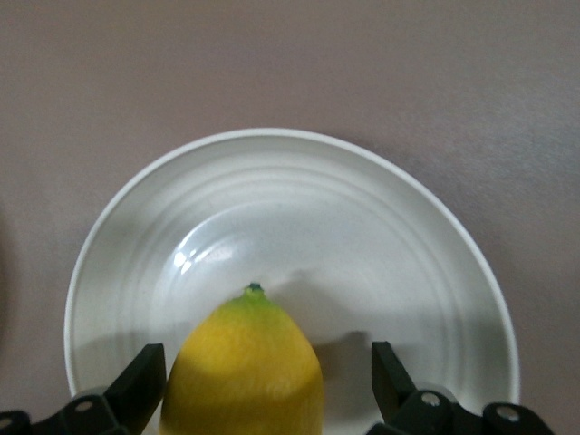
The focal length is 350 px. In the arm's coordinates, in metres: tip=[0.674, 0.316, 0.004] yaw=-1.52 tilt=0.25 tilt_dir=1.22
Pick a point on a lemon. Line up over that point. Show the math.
Lemon: pixel (246, 375)
Where the gripper would land: (269, 346)
Error right in the image ≈ 0.007 m (as if seen from straight overhead; perspective puts the point's pixel left of the landing spot)
Error up in the image ≈ 0.009 m (as if seen from straight overhead; perspective puts the point's pixel below the landing spot)
Image right, in the arm's axes = (cos(yaw), sin(yaw)) = (cos(-1.52), sin(-1.52)) = (0.051, -0.999)
Image up, in the arm's axes = (-sin(yaw), cos(yaw)) = (0.999, 0.051)
Move = error right × image right + error up × image up = 0.007 × (0.051, -0.999) + 0.009 × (0.999, 0.051) = (0.009, -0.007) m
Goal = tip + move = (0.674, 0.316) + (0.009, -0.007) = (0.683, 0.309) m
Distance to move = √(0.009² + (-0.007)²) = 0.011 m
Already lined up (within 0.02 m)? 0.011 < 0.02, so yes
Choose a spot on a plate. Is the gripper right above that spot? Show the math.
Plate: pixel (301, 213)
Where the gripper would land: (269, 346)
Error right in the image ≈ 0.017 m
Error up in the image ≈ 0.062 m
Image right, in the arm's axes = (cos(yaw), sin(yaw)) = (cos(-1.52), sin(-1.52)) = (0.051, -0.999)
Image up, in the arm's axes = (-sin(yaw), cos(yaw)) = (0.999, 0.051)
Move = error right × image right + error up × image up = 0.017 × (0.051, -0.999) + 0.062 × (0.999, 0.051) = (0.063, -0.014) m
Goal = tip + move = (0.674, 0.316) + (0.063, -0.014) = (0.737, 0.302) m
Distance to move = √(0.063² + (-0.014)²) = 0.065 m
Lined up (within 0.02 m)? 0.065 ≥ 0.02, so no
